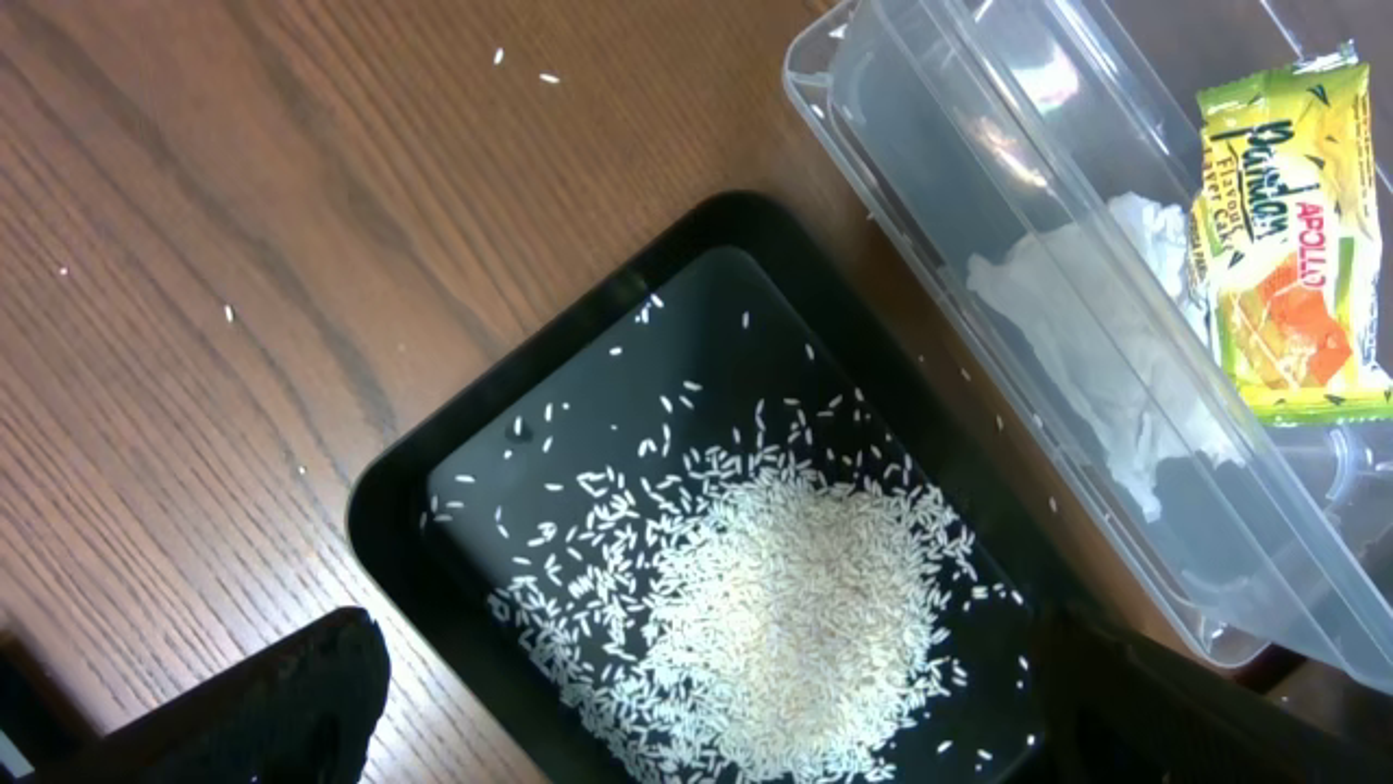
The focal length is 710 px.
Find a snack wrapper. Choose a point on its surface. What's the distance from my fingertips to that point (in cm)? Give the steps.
Where the fingertips would meet: pixel (694, 644), depth: about 9.5 cm
Snack wrapper: pixel (1285, 214), depth: about 25.4 cm
Ahead = object depth - fingertip depth = 25.4 - 9.5 = 15.9 cm
Right of the fingertips: about 21.3 cm
Down from the fingertips: about -9.9 cm
Distance = sqrt(ahead^2 + right^2 + down^2) = sqrt(15.9^2 + 21.3^2 + (-9.9)^2) = 28.4 cm
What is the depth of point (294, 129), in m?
0.267
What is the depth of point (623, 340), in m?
0.278
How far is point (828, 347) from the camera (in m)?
0.288
